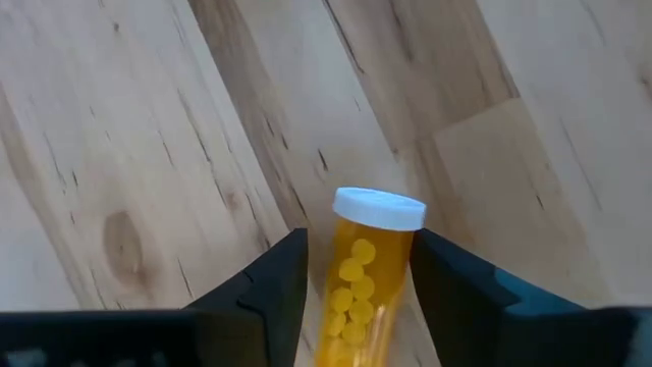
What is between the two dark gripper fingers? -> An orange pill bottle with a white cap
I need the actual distance from the surface at (503, 274) to the orange pill bottle @ (359, 274), not the on-screen one. Report lengths in cm. -> About 3.7 centimeters apart.
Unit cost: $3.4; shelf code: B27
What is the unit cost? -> $3.4
Does the surface at (12, 300) lie beyond 20 centimeters of the camera? -> No.
Could you estimate how far the surface at (262, 72) is from the camera? Report lengths in cm. -> Depth: 11.5 centimeters.
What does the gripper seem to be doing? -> It seems to be picking up or putting down a small bottle.
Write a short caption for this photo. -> Gripper at a pill bottle over a wooden surface
